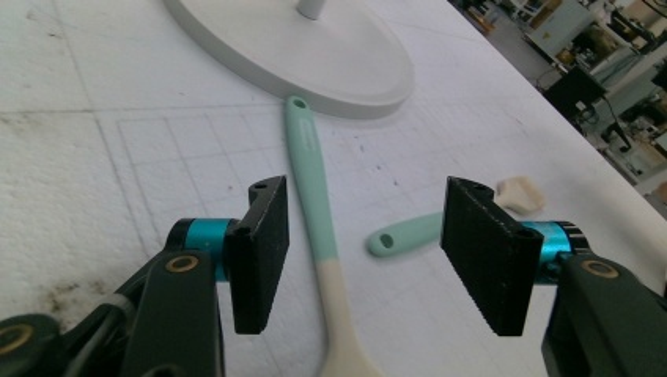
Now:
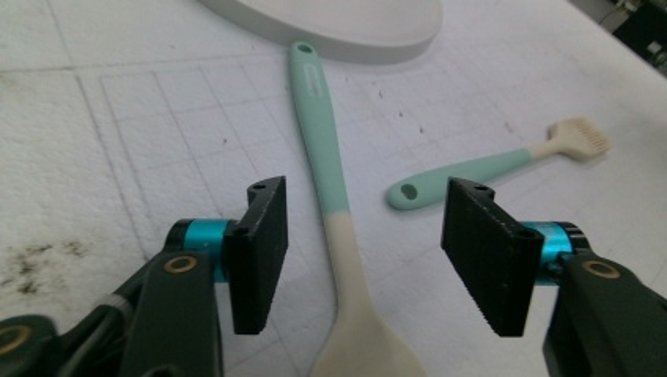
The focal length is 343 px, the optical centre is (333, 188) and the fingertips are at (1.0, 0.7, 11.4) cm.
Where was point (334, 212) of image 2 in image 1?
[324, 257]
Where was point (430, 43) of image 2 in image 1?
[403, 102]
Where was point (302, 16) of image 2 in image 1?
[297, 73]
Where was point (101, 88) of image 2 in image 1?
[118, 132]
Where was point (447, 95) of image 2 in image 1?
[417, 150]
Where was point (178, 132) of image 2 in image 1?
[189, 178]
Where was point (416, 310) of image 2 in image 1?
[391, 347]
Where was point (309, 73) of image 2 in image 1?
[303, 127]
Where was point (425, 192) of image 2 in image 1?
[399, 241]
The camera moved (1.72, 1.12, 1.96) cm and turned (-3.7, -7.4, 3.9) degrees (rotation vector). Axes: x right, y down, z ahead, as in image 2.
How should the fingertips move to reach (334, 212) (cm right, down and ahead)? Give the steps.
Same point in image 1: (324, 257)
Lens distortion: small
Without the rotation = (324, 257) rotated by (3.7, 7.4, -3.9) degrees = (372, 233)
Shift in x = 372 − 334 = 38 px
Pixels from centre = 372 − 333 = 39 px
Depth = (focal length × move right − pixels from centre × move ahead) / shift = (343 × 1.72 − 39 × 1.96) / 38 = (589.96 − 76.44) / 38 = 513.52 / 38 = 13.5 cm
Right of the camera = (x − centre x) × depth / focal length = (334 − 333) × 13.5 / 343 = 0.0 cm
Down from the camera = (y − centre y) × depth / focal length = (212 − 188) × 13.5 / 343 = 0.9 cm
Offset = (right, down, depth) − fingertips = (0.0, 0.9, 13.5) − (1.0, 0.7, 11.4) = (-1.0, 0.2, 2.1) cm
Is that point where the fingertips would close? no
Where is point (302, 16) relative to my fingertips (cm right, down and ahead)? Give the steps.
Same point in image 1: (297, 73)
Lens distortion: small
Without the rotation = (297, 73) rotated by (3.7, 7.4, -3.9) degrees = (332, 50)
Shift in y = 50 − 16 = 34 px
Pixels from centre = 50 − 188 = -138 px
Depth = (focal length × move down − pixels from centre × move ahead) / shift = (343 × 1.12 − (-138) × 1.96) / 34 = (384.16 − (-270.48)) / 34 = 654.64 / 34 = 19.3 cm
Right of the camera = (x − centre x) × depth / focal length = (302 − 333) × 19.3 / 343 = -1.7 cm
Down from the camera = (y − centre y) × depth / focal length = (16 − 188) × 19.3 / 343 = -9.7 cm
Offset = (right, down, depth) − fingertips = (-1.7, -9.7, 19.3) − (1.0, 0.7, 11.4) = (-2.7, -10.4, 7.9) cm
Is that point where the fingertips would close? no
